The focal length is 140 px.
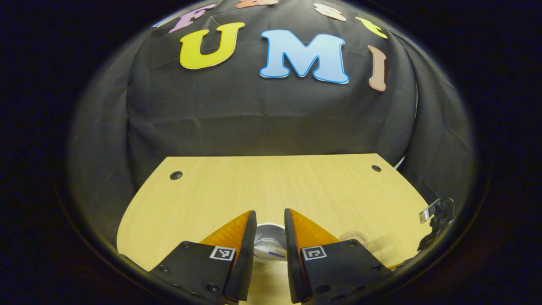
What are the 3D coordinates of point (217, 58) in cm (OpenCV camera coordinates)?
(-24.5, -50.7, 42.9)

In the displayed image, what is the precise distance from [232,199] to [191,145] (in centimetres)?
42.0

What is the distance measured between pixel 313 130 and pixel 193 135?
1.865ft

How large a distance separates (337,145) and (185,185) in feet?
2.25

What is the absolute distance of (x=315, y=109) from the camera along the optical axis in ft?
1.77

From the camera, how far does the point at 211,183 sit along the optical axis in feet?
1.39

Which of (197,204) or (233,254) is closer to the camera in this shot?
(233,254)

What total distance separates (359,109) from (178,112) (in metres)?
0.90

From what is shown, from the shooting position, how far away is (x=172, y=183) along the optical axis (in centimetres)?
40.0

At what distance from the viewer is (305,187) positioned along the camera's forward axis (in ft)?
1.39

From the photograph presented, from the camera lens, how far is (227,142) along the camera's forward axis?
0.59 meters

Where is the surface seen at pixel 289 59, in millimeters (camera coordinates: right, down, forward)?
(79, -472, 440)

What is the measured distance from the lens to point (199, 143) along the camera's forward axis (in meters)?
0.59

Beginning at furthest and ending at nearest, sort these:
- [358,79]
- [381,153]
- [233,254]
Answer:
[381,153] > [358,79] > [233,254]

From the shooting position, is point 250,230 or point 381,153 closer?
point 250,230

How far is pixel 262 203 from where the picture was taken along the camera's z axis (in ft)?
1.18

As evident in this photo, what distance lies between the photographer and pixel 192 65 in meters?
0.43
